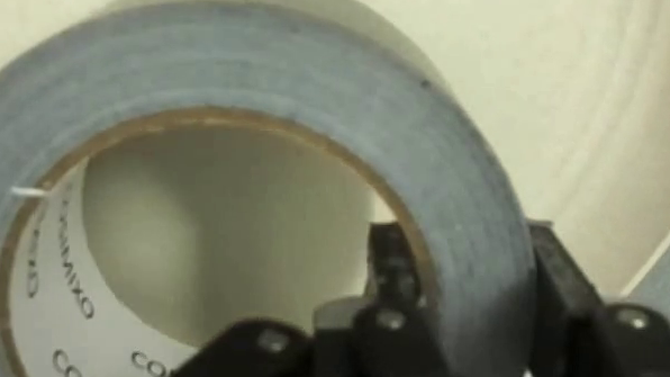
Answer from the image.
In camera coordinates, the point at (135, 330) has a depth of 21.3 cm.
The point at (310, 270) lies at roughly 22.6 cm from the camera.
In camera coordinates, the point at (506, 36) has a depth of 22.4 cm.
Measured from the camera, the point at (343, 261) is 22.7 cm away.
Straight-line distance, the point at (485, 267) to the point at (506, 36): 9.2 cm.
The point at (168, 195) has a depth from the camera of 21.1 cm.
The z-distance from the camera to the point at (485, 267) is 15.3 cm.
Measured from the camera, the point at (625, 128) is 23.7 cm away.
